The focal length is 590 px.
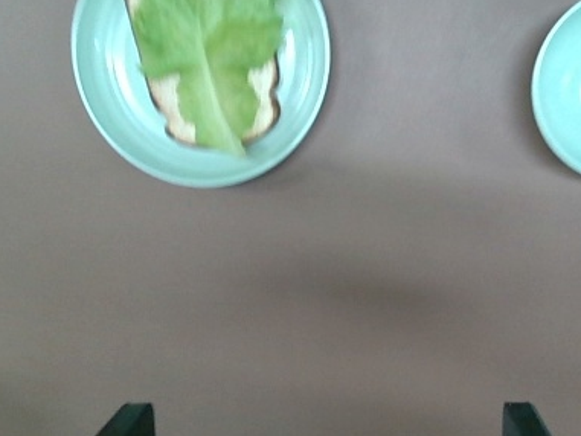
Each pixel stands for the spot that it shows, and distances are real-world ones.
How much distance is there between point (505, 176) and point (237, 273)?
0.770 ft

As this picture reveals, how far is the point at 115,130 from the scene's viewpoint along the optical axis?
484 mm

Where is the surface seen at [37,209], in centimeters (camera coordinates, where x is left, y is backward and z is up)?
(21.3, -53.2, 0.8)

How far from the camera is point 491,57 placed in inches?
17.08

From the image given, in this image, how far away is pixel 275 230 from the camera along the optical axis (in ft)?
1.623

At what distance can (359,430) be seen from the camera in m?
0.515

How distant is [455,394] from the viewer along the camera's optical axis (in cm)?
49.1

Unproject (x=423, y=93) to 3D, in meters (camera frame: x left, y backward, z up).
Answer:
(-0.104, -0.450, 0.097)

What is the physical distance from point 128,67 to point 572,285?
0.395 m

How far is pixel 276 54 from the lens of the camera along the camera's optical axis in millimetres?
458

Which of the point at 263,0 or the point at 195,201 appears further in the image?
the point at 195,201

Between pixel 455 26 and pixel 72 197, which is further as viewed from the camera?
pixel 72 197

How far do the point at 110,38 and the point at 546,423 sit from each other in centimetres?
47.4

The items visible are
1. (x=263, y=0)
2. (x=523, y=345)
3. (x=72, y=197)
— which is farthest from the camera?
(x=72, y=197)

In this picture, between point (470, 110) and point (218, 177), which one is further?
point (218, 177)

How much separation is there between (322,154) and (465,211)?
0.124 m

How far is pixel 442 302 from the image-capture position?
478mm

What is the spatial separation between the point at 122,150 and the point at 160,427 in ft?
0.821

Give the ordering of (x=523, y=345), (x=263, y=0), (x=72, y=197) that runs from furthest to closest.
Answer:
(x=72, y=197) > (x=523, y=345) > (x=263, y=0)

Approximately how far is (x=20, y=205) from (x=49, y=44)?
5.42 inches

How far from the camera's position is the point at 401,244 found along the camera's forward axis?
476 mm

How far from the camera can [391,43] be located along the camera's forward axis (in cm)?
44.7

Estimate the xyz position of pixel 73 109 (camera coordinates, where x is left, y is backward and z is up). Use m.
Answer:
(0.176, -0.509, 0.091)
